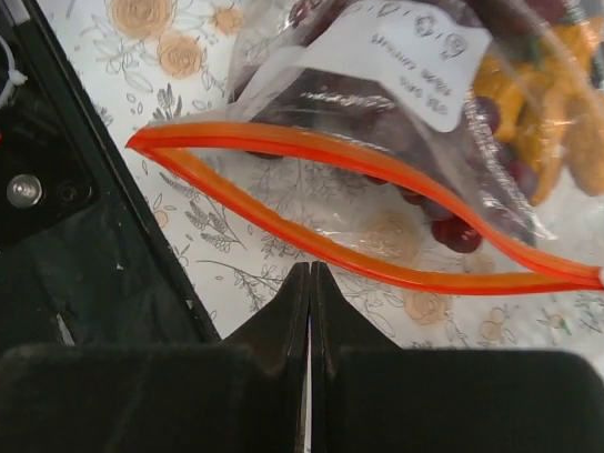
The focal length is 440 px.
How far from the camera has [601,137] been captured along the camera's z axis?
0.215 m

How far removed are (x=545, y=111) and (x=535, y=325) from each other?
127mm

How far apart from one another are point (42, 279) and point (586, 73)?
321 millimetres

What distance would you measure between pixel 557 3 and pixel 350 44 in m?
0.119

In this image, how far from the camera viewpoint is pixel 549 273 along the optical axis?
0.663ft

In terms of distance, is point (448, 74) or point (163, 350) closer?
point (163, 350)

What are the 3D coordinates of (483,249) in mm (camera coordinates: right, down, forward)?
(111, 14, 264)

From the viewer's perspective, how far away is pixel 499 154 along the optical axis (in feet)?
0.644

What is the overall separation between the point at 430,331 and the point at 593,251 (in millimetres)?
116

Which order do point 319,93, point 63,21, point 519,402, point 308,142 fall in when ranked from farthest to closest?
point 63,21
point 319,93
point 308,142
point 519,402

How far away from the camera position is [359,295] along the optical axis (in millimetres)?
260

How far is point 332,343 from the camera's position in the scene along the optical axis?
0.081 metres

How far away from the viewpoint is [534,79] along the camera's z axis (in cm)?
21.7

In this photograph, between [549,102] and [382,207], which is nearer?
[549,102]

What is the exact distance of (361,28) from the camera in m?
0.179

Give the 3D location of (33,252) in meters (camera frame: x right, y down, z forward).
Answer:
(-0.158, 0.015, 0.260)

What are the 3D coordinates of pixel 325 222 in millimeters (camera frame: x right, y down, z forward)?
(15, -2, 264)

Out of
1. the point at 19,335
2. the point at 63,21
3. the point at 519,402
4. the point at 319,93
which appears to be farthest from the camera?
the point at 63,21

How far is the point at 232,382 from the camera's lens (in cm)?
3.4

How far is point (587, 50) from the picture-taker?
216 mm

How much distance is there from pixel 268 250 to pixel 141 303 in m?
0.081

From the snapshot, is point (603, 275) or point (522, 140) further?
point (522, 140)

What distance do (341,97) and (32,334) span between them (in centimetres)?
22.0
